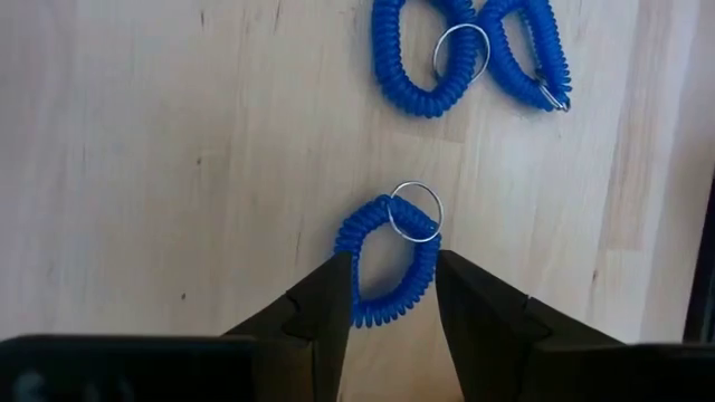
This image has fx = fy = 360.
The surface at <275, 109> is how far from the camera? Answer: 128 millimeters.
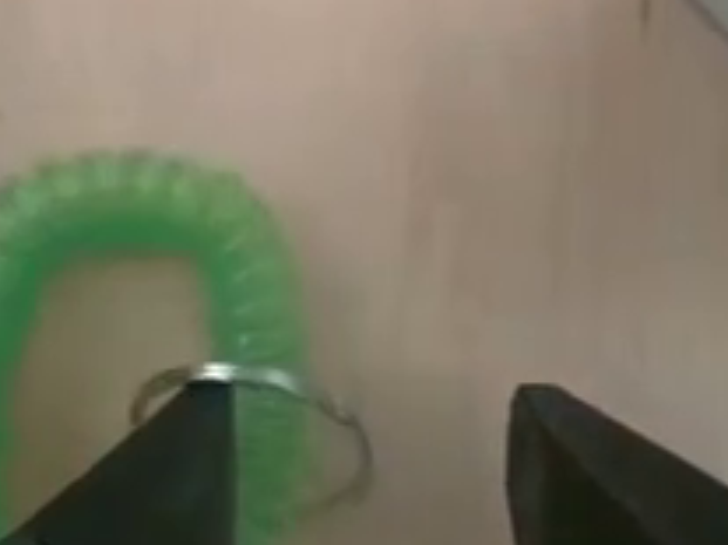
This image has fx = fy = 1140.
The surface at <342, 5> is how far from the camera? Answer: 126 millimeters.
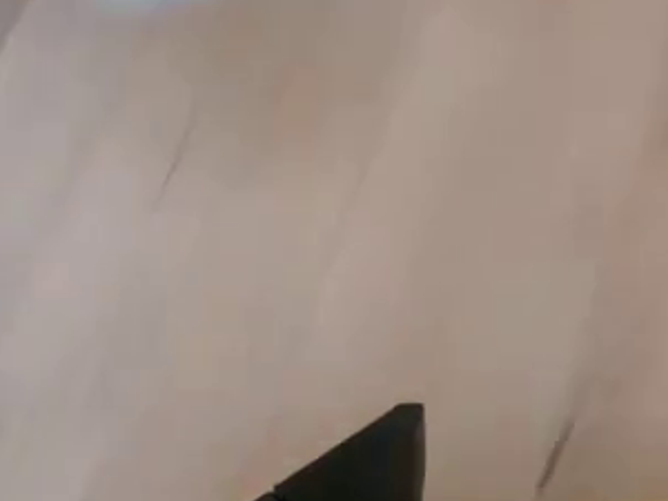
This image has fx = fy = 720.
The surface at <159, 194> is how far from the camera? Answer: 274 millimeters.
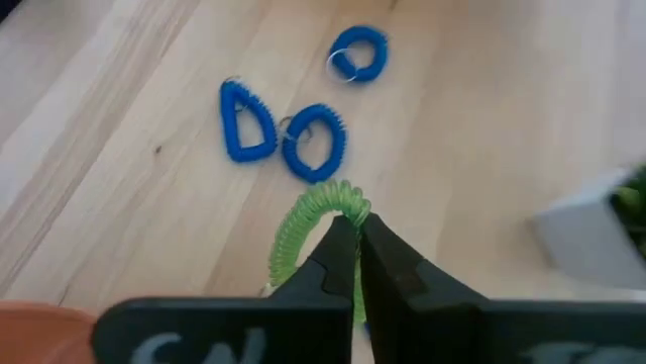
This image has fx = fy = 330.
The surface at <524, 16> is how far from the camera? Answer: 329 millimeters.
